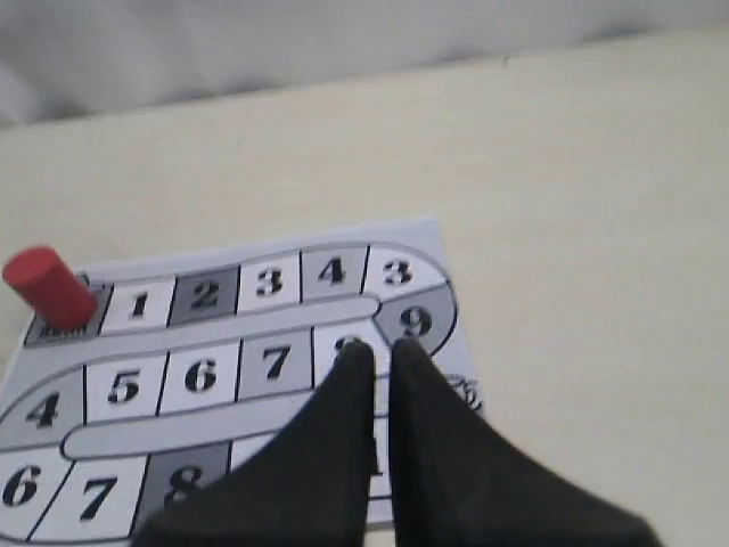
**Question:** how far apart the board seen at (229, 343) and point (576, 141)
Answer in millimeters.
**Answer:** 314

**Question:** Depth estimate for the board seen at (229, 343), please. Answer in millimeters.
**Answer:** 362

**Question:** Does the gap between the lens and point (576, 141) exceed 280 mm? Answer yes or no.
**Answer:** Yes

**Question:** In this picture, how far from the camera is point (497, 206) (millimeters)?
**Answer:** 418

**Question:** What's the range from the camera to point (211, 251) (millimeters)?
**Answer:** 425

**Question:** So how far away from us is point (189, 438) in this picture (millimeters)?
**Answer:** 320

